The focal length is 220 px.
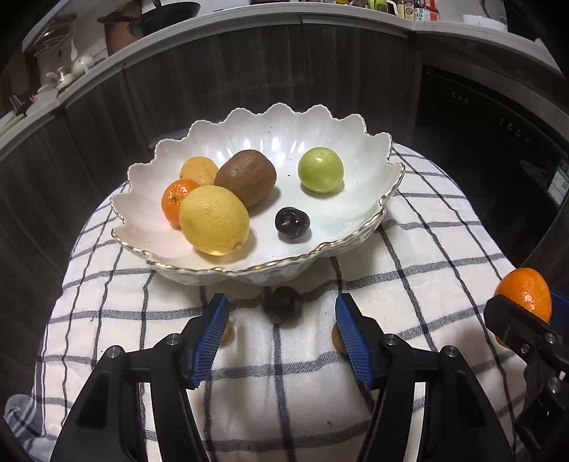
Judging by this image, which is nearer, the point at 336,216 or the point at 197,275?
the point at 197,275

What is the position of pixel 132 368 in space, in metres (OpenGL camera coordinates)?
(-0.054, -0.046, -0.055)

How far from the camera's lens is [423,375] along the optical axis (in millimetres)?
57

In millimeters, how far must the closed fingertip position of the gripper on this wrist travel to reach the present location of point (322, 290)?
47

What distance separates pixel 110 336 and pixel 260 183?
0.673 feet

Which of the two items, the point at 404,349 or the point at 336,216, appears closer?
the point at 404,349

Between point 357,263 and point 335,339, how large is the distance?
70 millimetres

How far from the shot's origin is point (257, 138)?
0.30 m

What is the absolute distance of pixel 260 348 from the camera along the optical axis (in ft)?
0.45

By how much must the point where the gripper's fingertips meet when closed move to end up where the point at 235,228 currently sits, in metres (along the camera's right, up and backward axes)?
(-0.034, 0.045, -0.029)

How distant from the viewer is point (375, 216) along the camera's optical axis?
112mm

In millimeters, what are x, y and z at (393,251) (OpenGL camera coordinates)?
(102, -9, -181)

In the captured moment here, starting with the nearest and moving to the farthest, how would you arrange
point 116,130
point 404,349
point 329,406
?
point 404,349
point 329,406
point 116,130

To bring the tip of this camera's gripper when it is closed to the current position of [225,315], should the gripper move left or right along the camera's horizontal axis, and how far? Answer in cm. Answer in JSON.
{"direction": "left", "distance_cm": 2.9}

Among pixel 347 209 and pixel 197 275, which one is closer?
pixel 197 275

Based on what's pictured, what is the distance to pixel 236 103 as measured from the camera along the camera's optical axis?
596 mm

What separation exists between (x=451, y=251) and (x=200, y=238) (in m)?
0.23

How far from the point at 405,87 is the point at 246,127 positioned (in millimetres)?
662

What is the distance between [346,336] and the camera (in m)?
0.09

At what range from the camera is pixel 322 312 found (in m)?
0.15

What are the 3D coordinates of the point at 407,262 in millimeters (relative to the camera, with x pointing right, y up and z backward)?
(112, -19, -171)

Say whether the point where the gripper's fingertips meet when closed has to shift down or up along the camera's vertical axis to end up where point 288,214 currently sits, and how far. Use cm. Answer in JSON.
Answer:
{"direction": "up", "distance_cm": 5.7}

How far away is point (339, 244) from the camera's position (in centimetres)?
11.9

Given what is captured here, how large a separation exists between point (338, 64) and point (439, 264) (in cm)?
66.9

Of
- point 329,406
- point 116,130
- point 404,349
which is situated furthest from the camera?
point 116,130

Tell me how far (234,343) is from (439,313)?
16.1 centimetres

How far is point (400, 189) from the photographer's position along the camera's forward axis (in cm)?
24.1
